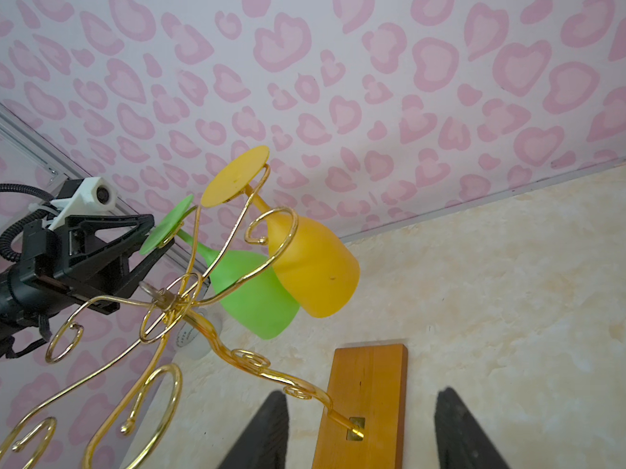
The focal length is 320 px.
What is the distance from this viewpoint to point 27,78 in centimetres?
67.1

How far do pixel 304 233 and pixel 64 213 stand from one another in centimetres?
24.9

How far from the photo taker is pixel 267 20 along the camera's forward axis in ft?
1.56

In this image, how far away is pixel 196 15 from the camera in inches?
19.83

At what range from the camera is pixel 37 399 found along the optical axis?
27.97 inches

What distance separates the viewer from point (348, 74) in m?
0.49

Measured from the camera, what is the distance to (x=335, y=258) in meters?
0.34

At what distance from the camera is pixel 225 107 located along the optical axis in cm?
59.9

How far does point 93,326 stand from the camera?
2.630ft

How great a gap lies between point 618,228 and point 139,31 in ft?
2.50

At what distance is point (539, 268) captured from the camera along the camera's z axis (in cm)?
41.5

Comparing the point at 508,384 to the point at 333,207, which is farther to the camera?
the point at 333,207

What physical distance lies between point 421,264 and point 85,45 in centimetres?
66.9

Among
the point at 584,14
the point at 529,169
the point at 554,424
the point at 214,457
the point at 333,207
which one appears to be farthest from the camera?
the point at 333,207

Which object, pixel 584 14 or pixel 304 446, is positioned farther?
pixel 304 446

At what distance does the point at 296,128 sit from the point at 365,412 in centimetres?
44.5

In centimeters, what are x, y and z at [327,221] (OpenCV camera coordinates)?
(3.9, -2.9, 73.6)

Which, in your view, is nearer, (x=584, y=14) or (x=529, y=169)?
(x=584, y=14)

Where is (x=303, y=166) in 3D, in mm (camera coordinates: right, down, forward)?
(-13, -126, 644)

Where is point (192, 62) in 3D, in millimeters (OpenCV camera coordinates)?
(-194, -268, 559)

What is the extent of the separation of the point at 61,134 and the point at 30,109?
0.06m

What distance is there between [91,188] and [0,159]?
509 mm

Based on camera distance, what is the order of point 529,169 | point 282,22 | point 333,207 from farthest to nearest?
1. point 333,207
2. point 529,169
3. point 282,22
